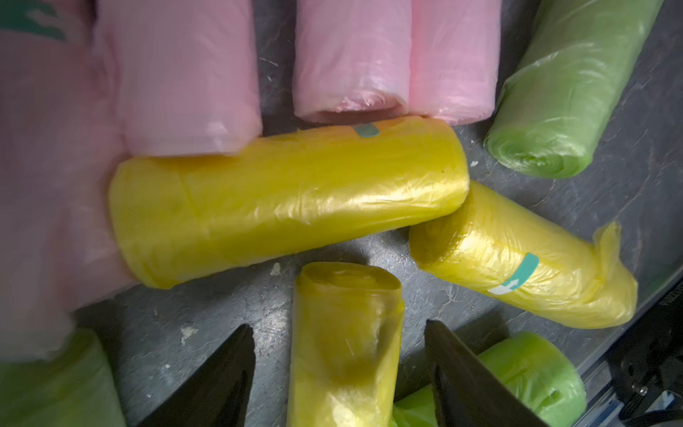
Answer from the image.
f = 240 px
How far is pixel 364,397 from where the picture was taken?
About 97 mm
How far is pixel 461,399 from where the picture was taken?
About 75 mm
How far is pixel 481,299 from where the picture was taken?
About 172 mm
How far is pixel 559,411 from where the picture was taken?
About 133 mm
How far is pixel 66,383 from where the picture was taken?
About 83 mm
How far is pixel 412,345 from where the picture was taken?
About 159 mm
